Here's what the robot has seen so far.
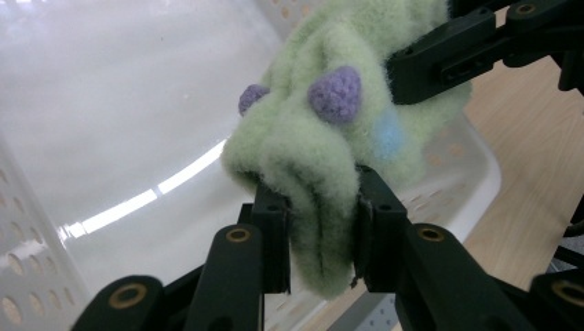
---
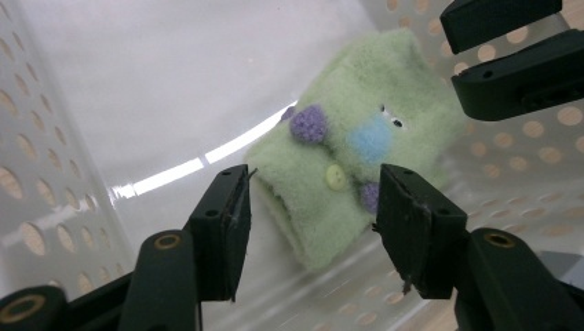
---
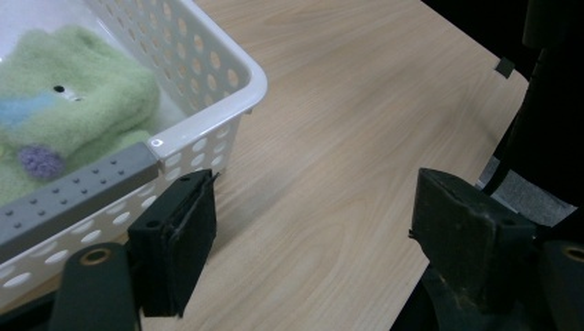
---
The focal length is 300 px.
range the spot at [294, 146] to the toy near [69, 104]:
5.6 inches
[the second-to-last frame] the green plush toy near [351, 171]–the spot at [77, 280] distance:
4.0 inches
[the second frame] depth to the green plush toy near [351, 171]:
5.1 inches
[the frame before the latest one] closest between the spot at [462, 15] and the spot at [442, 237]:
The spot at [442, 237]
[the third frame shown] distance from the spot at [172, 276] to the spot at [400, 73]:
12.8 inches
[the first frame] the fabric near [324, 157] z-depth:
3.1 inches
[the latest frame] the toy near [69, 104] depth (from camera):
5.9 inches
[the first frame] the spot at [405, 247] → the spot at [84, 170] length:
6.6 inches
